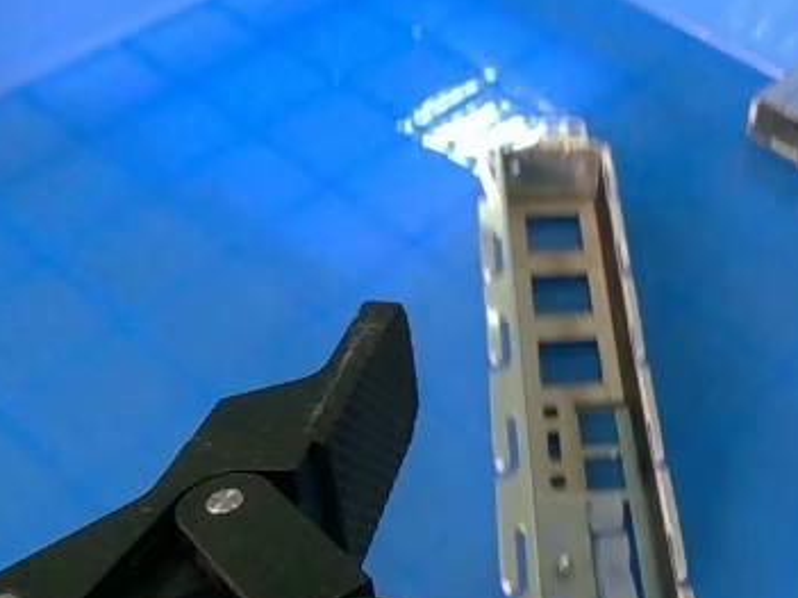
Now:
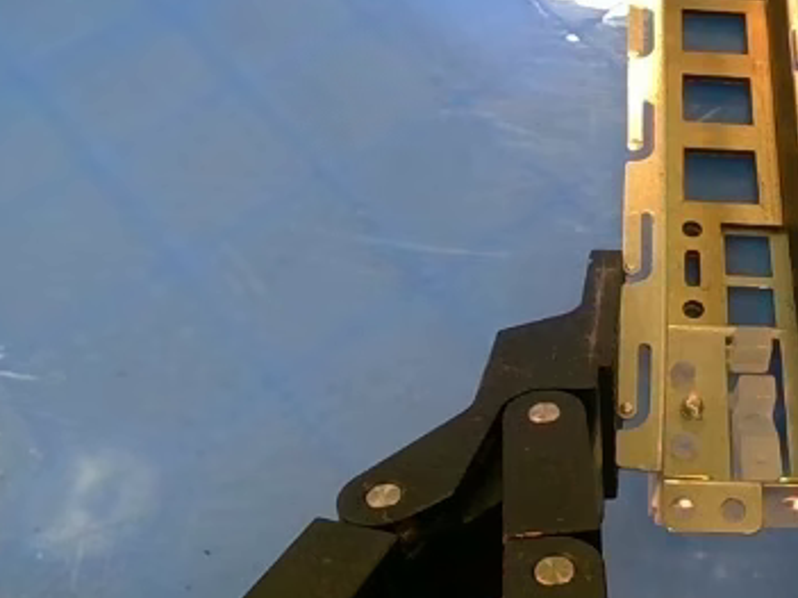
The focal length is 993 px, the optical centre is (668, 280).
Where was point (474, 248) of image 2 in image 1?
hidden
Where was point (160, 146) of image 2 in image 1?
[61, 383]
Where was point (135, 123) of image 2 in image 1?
[36, 365]
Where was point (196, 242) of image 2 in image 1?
[102, 466]
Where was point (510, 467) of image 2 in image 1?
on the gripper
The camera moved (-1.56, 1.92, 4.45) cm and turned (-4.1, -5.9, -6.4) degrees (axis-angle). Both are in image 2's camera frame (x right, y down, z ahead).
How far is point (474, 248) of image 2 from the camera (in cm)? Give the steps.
Same point in image 1: hidden, so can't triangulate
Depth: about 19.0 cm
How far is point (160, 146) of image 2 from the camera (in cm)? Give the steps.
Same point in image 1: (61, 383)
Lens distortion: small
Without the rotation = (61, 383) rotated by (4.1, 5.9, 6.4) degrees = (191, 249)
Parallax in y = 249 - 146 = 103 px
Pixels from centre = 249 - 280 = -31 px
Depth = (focal length * move down - pixels from centre * move ahead) / parallax = (993 * 1.92 - (-31) * 4.45) / 103 = (1906.56 - (-137.95)) / 103 = 2044.51 / 103 = 19.8 cm
